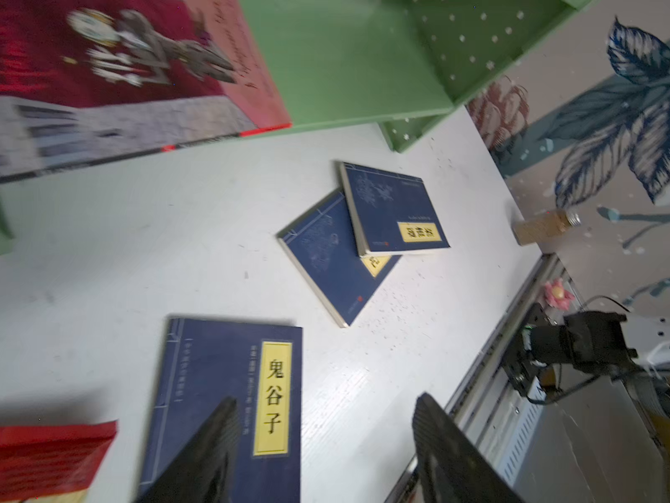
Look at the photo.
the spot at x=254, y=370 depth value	275 millimeters.
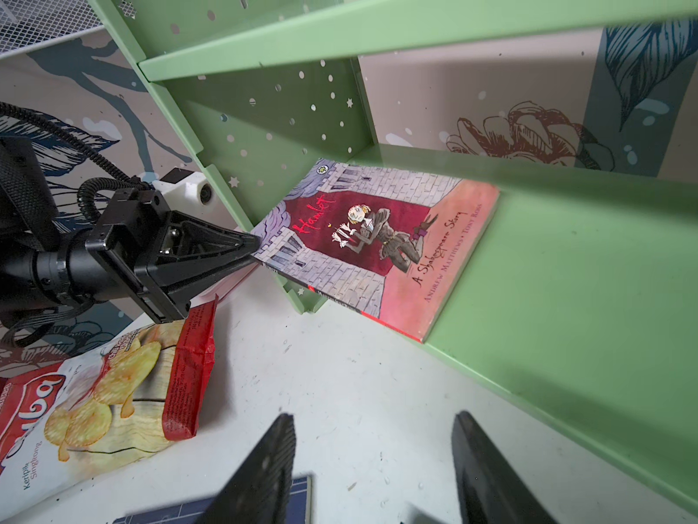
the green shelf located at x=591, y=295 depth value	154 millimeters.
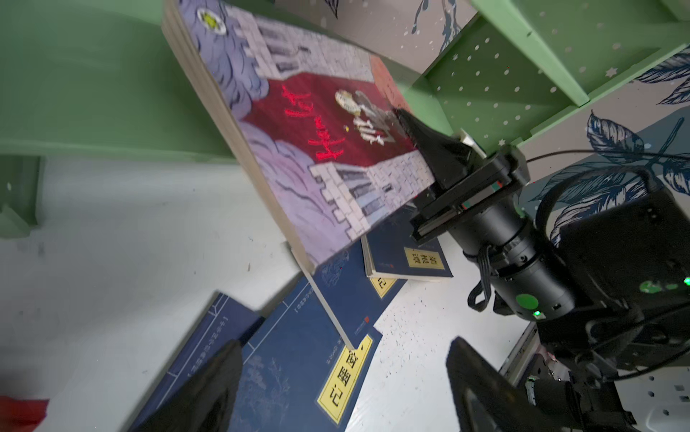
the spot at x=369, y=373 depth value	298 millimeters.
